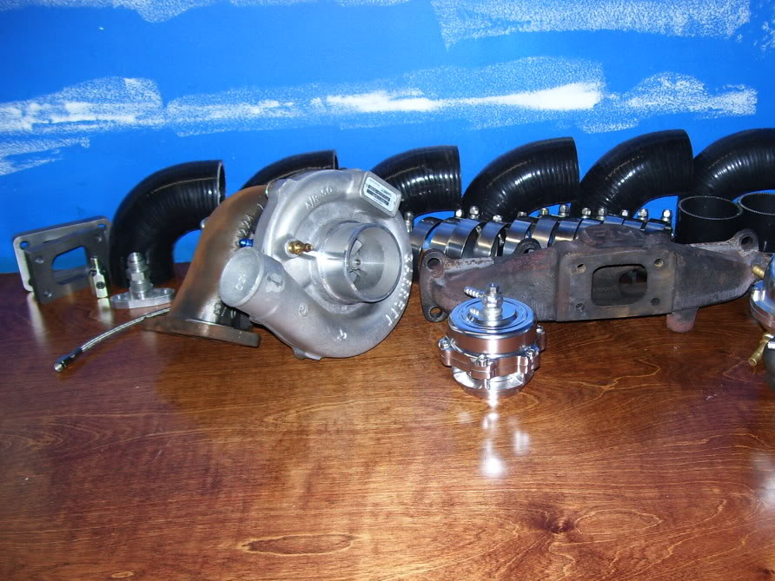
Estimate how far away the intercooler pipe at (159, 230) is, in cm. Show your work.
Edge pixels: (201, 160), (118, 287)
Physical size: about 17.3 cm
Size in the image = sqrt((201 - 118)^2 + (287 - 160)^2) = 152 px
Focal length: about 920 px
Distance = focal length * physical size / size in the image = 920 * 17.3 / 152 = 104.7 cm
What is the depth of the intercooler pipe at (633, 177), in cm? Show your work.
Edge pixels: (573, 204), (693, 155)
Physical size: about 16.0 cm
Size in the image = sqrt((693 - 573)^2 + (204 - 155)^2) = 130 px
Distance = focal length * physical size / size in the image = 920 * 16.0 / 130 = 113.2 cm
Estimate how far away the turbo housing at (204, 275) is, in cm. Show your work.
Edge pixels: (247, 188), (246, 346)
Physical size: about 16.3 cm
Size in the image = sqrt((247 - 246)^2 + (346 - 188)^2) = 158 px
Distance = focal length * physical size / size in the image = 920 * 16.3 / 158 = 94.9 cm
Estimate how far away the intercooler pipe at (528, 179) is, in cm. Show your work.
Edge pixels: (462, 199), (578, 164)
Physical size: about 14.7 cm
Size in the image = sqrt((578 - 462)^2 + (199 - 164)^2) = 121 px
Distance = focal length * physical size / size in the image = 920 * 14.7 / 121 = 111.8 cm
